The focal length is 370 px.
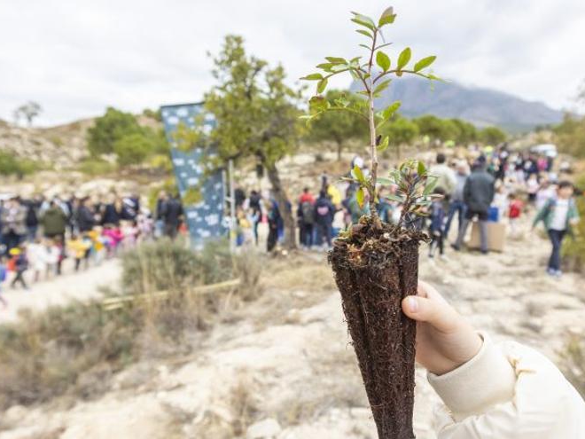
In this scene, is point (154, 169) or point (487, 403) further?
point (154, 169)

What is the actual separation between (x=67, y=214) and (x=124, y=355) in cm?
803

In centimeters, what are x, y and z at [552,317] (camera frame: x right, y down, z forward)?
(346, 131, 498)

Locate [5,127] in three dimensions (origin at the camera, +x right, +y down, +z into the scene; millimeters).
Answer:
(-45891, -14755, 57144)

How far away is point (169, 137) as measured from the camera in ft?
25.9

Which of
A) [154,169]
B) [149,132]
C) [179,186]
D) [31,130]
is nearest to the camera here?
[179,186]

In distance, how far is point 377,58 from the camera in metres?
1.06

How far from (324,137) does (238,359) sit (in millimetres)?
24451

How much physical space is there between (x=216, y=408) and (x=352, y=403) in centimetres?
130

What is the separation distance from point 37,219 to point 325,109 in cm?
1074

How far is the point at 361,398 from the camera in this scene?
11.4 ft

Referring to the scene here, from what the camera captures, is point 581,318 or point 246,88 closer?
point 581,318

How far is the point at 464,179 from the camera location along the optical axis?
7423mm

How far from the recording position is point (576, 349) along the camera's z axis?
3.76m

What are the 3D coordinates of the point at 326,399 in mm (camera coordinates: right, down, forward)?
(324, 1725, 3520)

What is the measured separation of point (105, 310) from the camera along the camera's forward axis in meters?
5.47

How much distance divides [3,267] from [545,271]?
10191 mm

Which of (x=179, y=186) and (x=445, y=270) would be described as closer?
(x=445, y=270)

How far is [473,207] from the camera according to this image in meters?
7.03

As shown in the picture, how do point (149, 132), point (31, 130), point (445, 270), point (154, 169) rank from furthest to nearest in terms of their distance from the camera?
point (31, 130)
point (149, 132)
point (154, 169)
point (445, 270)

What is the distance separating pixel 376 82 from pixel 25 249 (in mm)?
9588

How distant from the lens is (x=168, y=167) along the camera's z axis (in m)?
9.25

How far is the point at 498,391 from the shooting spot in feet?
3.55
